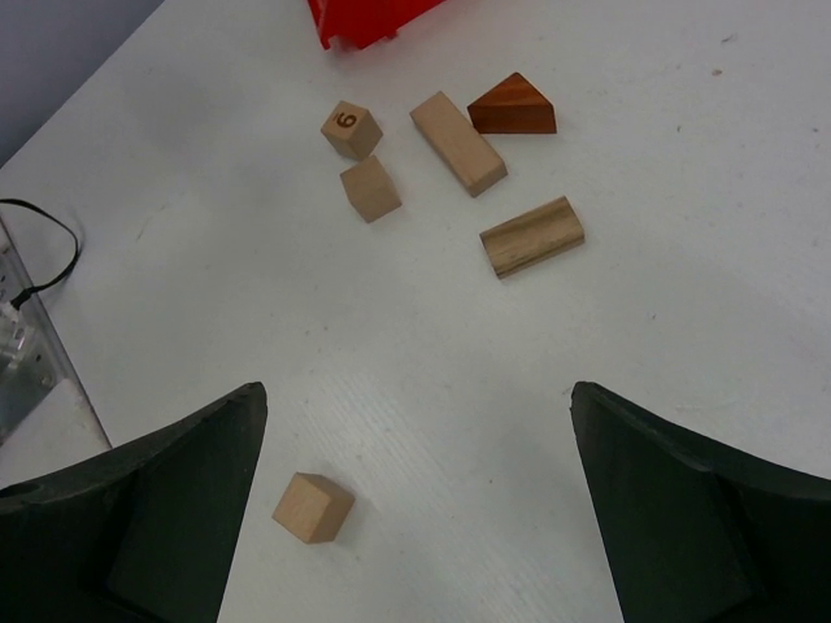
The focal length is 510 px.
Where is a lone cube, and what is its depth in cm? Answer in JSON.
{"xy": [313, 506], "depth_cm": 28.9}
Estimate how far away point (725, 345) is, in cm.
27.5
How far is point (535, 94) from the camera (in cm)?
33.6
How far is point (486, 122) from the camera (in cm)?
36.3
